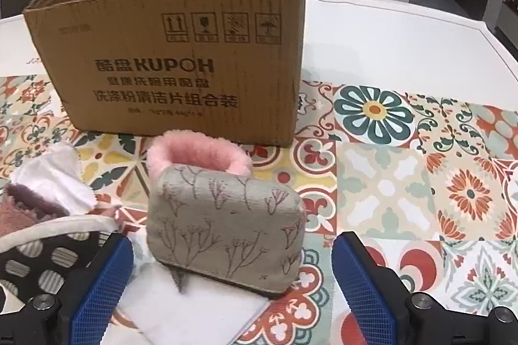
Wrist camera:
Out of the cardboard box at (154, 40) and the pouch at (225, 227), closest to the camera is the pouch.
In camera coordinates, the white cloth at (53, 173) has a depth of 268 mm.
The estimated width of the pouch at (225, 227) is 96 mm.
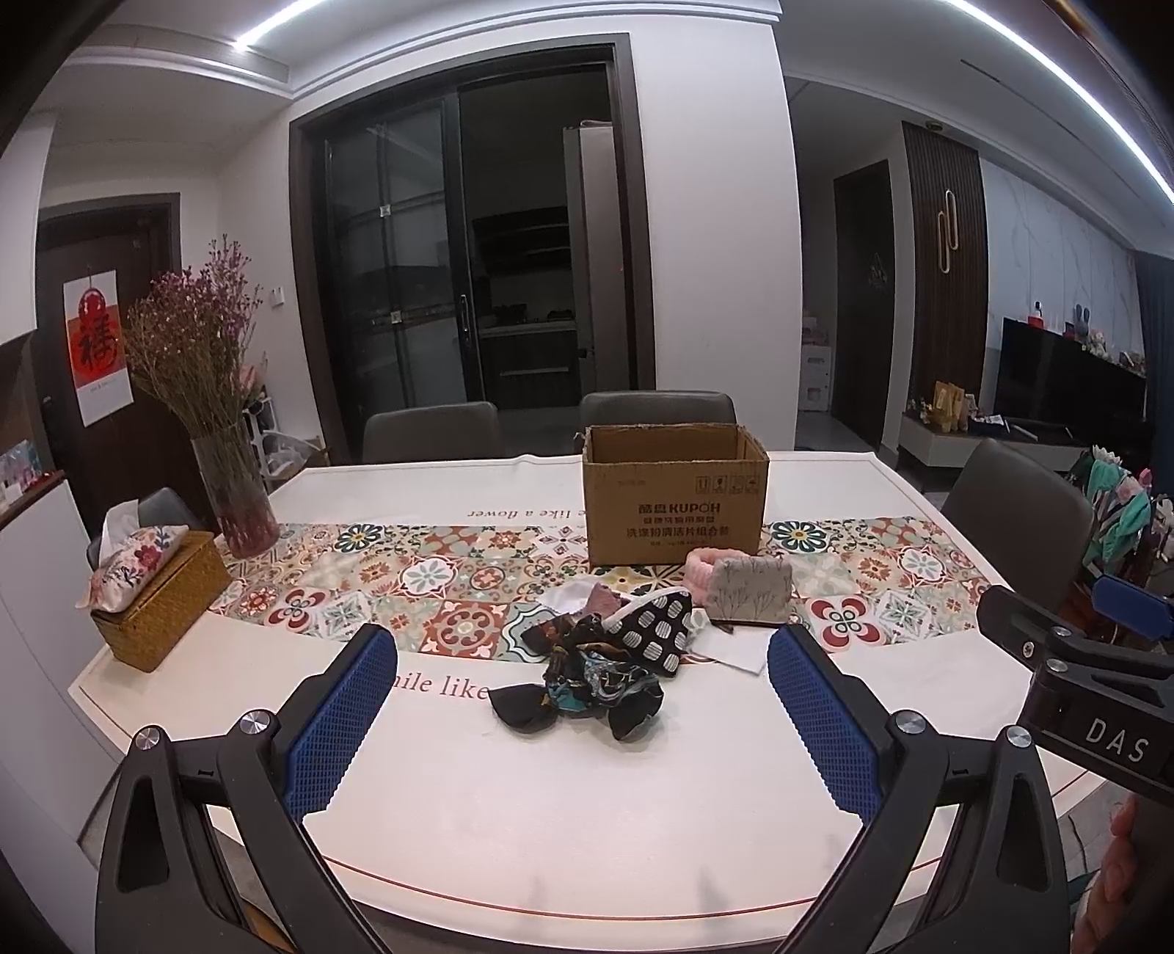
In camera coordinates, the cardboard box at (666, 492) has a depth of 544 mm.
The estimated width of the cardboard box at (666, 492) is 228 mm.
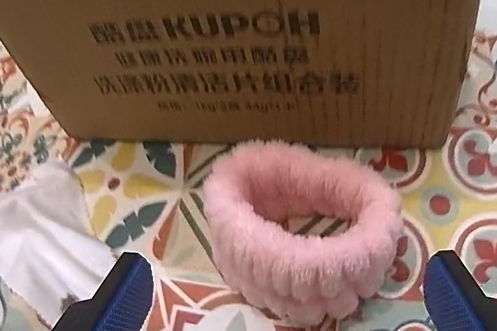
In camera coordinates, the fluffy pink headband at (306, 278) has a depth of 146 mm.
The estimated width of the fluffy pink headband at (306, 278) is 74 mm.
